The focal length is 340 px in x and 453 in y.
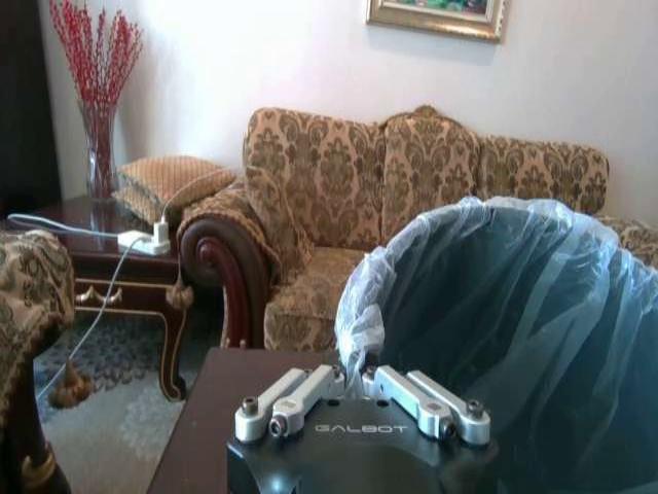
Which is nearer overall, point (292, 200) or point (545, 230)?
point (545, 230)

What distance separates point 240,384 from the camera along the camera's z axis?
2.403ft

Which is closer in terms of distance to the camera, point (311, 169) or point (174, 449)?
point (174, 449)

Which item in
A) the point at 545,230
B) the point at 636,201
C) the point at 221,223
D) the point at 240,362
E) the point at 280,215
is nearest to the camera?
the point at 545,230

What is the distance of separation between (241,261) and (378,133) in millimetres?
997

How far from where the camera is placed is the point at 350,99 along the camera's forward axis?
6.698ft

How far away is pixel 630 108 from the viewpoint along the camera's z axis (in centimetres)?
214.0

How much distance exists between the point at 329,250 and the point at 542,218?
147.8 centimetres

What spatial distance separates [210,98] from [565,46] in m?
2.201

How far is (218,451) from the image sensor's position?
1.893 ft

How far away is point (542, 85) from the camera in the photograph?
2098mm

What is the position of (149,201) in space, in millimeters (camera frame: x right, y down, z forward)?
(-861, -165, 1550)

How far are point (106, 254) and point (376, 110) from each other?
60.51 inches

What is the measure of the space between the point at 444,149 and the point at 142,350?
5.834 feet

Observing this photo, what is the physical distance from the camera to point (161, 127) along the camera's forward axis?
2000 mm

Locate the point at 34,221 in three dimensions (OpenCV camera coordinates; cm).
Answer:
(-131.4, -8.6, 145.1)

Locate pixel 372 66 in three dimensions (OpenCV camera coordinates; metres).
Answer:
(0.235, -0.827, 2.019)

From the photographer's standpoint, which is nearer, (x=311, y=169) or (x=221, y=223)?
(x=221, y=223)

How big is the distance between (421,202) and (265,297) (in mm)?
964

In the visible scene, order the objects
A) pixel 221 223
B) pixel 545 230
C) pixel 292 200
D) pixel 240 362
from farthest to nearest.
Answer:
pixel 292 200 → pixel 221 223 → pixel 240 362 → pixel 545 230

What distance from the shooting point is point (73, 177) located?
79.92 inches

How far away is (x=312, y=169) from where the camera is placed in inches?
70.02

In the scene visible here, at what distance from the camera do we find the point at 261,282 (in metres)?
1.274
